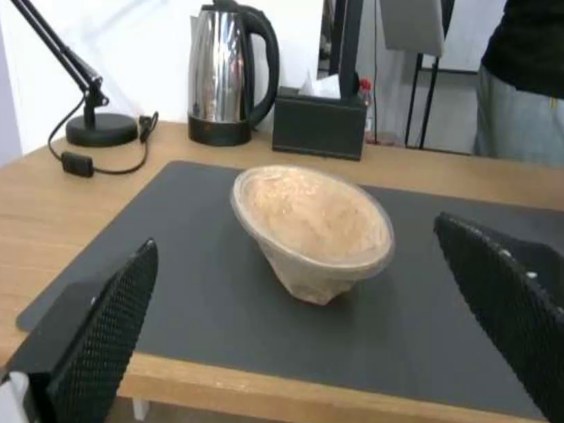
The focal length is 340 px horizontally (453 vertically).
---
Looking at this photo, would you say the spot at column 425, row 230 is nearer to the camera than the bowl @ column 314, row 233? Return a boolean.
false
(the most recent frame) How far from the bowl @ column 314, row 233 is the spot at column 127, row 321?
32.3 cm
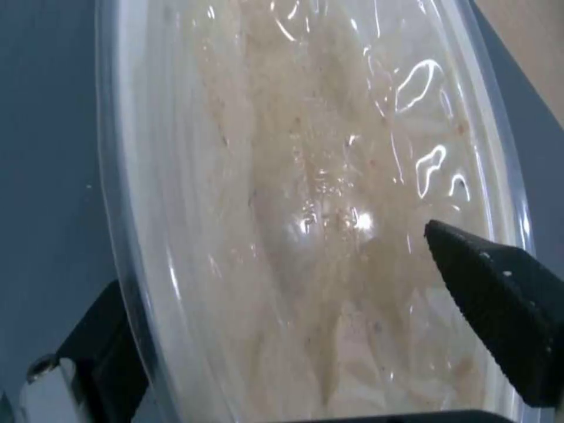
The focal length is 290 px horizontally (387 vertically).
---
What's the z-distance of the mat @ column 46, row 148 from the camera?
9.7 cm
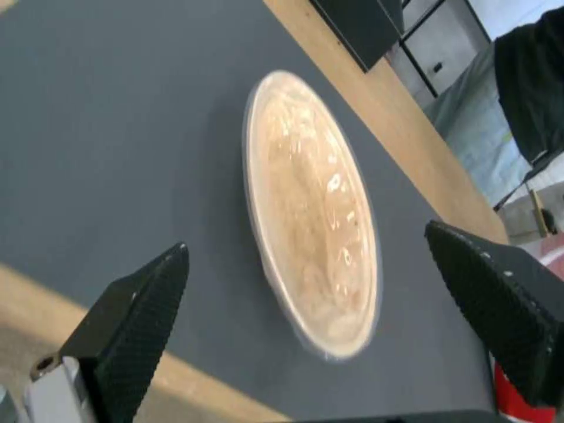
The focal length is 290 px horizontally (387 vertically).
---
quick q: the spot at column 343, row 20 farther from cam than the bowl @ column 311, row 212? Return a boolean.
true
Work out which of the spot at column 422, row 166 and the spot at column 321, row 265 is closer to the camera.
the spot at column 321, row 265
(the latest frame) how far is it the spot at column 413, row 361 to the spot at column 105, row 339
39.6 cm
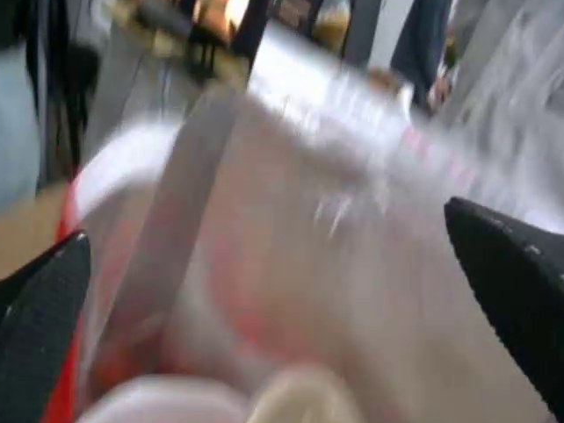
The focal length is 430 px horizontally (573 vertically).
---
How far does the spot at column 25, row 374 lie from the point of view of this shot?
7.9 cm
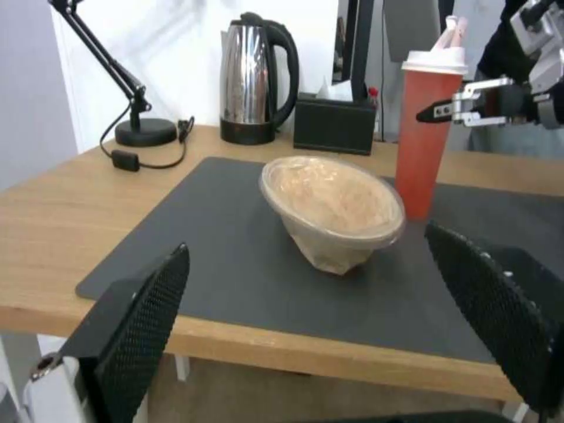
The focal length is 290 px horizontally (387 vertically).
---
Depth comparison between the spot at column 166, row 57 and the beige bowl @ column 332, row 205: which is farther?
the spot at column 166, row 57
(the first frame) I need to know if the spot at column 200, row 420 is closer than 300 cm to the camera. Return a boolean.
true
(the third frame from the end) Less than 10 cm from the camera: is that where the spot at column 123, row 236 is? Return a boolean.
false
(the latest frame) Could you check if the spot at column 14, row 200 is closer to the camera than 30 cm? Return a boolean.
false
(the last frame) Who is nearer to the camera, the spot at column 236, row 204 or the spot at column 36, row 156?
the spot at column 236, row 204
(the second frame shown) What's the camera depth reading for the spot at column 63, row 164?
9.9 cm
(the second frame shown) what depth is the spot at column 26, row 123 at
9.5 cm
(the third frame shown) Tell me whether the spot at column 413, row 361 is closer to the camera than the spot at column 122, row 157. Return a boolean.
false
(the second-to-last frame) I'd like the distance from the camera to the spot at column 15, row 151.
61.3 cm
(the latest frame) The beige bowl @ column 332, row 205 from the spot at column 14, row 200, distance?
45.9 cm
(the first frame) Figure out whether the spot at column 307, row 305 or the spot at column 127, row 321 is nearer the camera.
the spot at column 127, row 321
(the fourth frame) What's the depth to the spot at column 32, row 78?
66.1 cm
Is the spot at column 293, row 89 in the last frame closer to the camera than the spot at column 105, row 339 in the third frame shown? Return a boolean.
false
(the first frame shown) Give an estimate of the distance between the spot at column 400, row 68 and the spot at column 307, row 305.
290.3 cm
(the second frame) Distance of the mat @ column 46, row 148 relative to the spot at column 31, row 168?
0.7 cm
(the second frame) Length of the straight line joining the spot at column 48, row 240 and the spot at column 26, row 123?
3.1 cm
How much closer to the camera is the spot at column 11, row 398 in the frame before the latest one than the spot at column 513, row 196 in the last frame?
46.5 cm
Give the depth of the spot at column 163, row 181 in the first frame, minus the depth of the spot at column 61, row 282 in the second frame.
45.1 cm
